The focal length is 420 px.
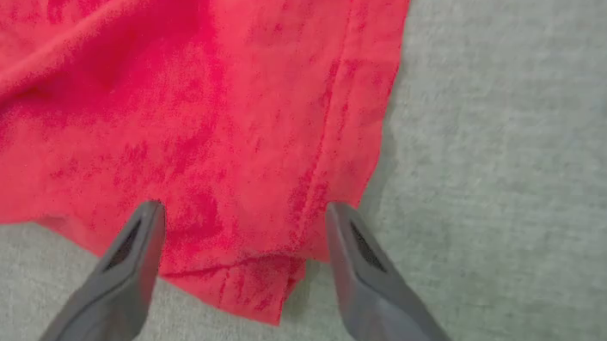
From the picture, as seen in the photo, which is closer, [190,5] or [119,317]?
[119,317]

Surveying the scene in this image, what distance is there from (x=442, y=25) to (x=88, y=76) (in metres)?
0.122

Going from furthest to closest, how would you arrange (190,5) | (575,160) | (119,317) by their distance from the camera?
(190,5)
(575,160)
(119,317)

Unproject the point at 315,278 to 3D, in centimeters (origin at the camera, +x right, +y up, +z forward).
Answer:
(0.3, -3.3, 13.3)

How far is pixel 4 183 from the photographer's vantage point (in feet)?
0.497

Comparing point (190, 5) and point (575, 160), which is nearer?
point (575, 160)

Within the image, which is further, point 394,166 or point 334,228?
point 394,166

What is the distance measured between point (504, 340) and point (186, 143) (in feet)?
0.356

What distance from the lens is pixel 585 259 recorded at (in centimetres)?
11.8

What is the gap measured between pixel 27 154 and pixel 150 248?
0.096m

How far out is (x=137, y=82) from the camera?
14.7 cm

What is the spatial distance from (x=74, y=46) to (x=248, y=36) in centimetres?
6.3

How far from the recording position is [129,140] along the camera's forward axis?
144 mm

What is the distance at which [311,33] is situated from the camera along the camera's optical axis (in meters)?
0.134

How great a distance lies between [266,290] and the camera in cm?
13.3

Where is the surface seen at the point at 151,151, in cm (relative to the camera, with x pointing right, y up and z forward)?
(-5.2, 0.6, 14.2)

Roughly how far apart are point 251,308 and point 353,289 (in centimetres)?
6.0

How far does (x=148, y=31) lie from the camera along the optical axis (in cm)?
14.5

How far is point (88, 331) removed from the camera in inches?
2.63

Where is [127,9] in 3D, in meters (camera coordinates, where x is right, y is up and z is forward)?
(-0.061, 0.056, 0.140)

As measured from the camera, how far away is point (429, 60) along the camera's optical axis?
0.134m

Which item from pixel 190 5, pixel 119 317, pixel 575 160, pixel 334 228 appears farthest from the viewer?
pixel 190 5

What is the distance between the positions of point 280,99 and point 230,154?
0.078 ft
